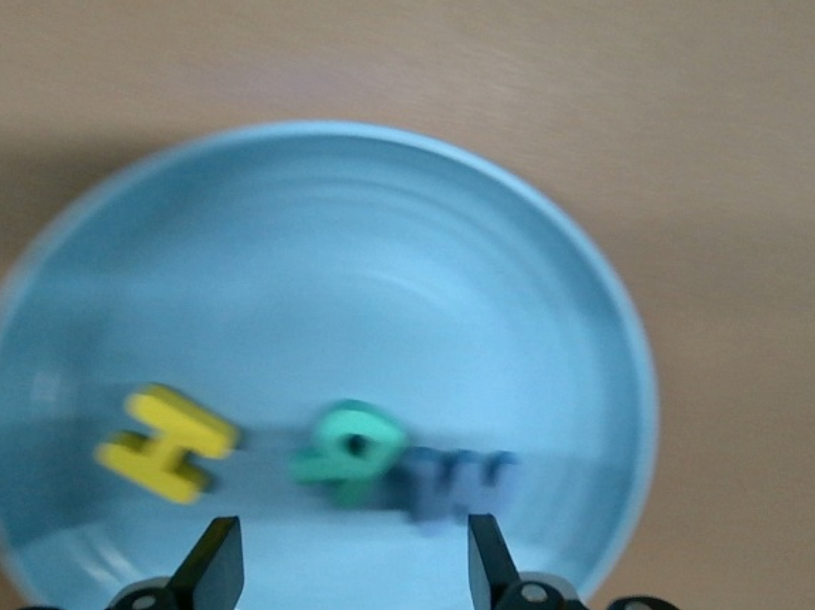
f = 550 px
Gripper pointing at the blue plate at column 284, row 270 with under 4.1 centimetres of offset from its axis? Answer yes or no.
no
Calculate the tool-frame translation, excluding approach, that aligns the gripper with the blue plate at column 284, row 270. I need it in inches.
It's 0.8 inches to the left and 3.1 inches up.
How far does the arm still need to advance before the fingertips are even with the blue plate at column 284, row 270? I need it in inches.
0.3 inches along the approach axis.
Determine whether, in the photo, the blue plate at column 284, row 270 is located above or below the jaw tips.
The blue plate at column 284, row 270 appears above the jaw tips in the photo.
